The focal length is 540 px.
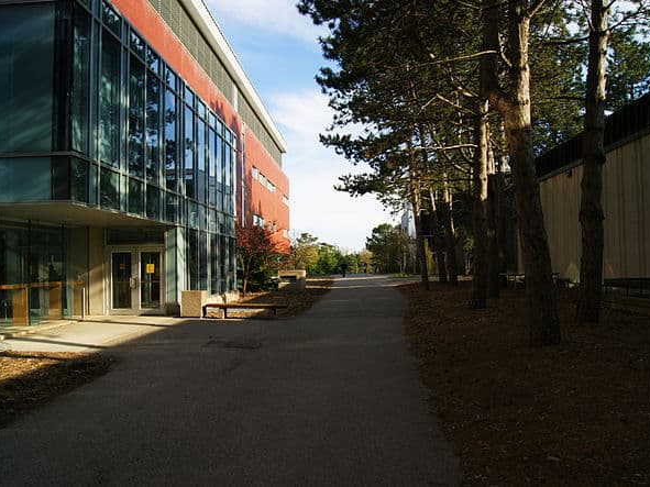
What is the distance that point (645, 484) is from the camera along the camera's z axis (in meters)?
3.56

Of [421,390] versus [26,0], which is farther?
[26,0]

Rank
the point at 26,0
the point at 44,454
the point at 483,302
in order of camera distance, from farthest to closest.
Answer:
the point at 483,302, the point at 26,0, the point at 44,454

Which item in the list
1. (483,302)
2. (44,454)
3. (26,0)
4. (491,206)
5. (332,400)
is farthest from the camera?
(491,206)

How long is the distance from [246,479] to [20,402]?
13.3 ft

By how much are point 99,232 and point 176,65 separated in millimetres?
7438

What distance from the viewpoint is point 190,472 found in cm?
452

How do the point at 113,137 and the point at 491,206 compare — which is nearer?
the point at 113,137

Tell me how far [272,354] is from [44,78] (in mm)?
7685

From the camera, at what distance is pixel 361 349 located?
10571 millimetres

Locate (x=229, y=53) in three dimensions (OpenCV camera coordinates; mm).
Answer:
(-5248, -10441, 29733)

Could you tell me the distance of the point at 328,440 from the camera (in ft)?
17.3

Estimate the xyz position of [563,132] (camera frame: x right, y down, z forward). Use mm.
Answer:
(11974, -5572, 26992)

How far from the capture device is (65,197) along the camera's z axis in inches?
447

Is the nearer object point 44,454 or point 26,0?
point 44,454

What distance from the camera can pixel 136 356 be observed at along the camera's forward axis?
10126 millimetres

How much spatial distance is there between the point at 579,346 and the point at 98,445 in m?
6.25

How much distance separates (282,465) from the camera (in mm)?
4614

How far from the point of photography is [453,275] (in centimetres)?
2620

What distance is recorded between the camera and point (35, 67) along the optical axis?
11704mm

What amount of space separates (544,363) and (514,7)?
5747mm

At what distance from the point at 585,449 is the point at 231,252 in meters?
22.0

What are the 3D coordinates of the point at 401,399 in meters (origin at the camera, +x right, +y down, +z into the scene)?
(0.97, 1.96, 6.77)
